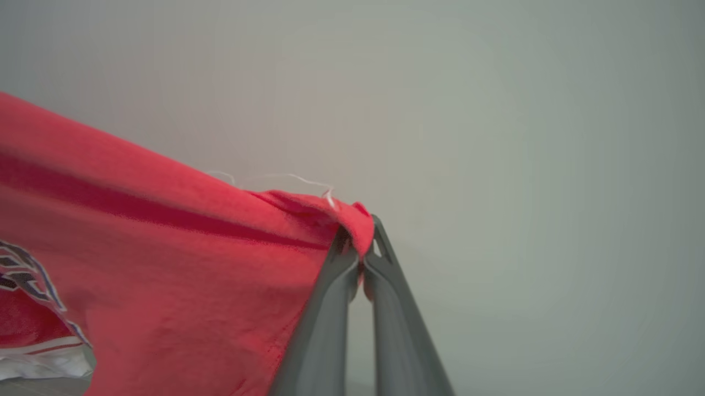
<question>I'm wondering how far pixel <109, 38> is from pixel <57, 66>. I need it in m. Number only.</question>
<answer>0.070</answer>
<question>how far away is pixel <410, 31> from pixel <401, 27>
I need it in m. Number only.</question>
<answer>0.005</answer>
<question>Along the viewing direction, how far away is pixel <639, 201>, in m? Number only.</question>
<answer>0.169</answer>
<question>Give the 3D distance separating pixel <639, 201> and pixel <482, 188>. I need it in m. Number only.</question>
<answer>0.101</answer>
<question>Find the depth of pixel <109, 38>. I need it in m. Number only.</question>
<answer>0.182</answer>
